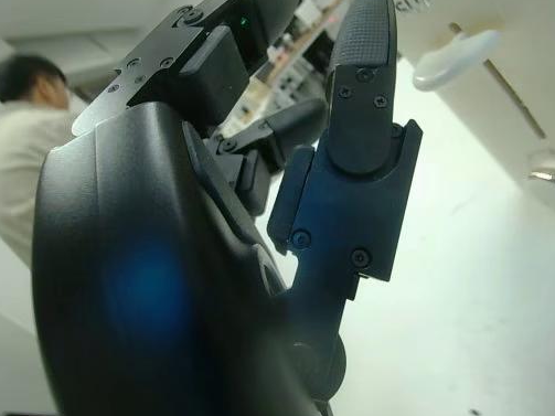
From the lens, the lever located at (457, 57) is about 12 centimetres away.
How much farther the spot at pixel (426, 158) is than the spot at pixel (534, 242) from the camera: 13 centimetres.
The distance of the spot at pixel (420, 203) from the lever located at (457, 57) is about 20 centimetres.
